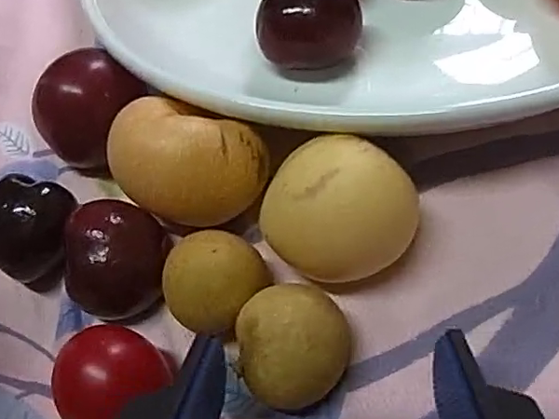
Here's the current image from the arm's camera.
Imagine looking back at the camera from the far side of the scene. Would the tan round fruit @ column 340, row 212 be on your left or right compared to the red tomato @ column 107, row 364?
=> Left
Would pulling the tan round fruit @ column 340, row 212 toward the red tomato @ column 107, row 364 mean dragging it to the right in the image?
=> No
Turning the picture 90 degrees anticlockwise into portrait, which half would hold the white plate @ column 496, row 48, the bottom or top?
=> Top
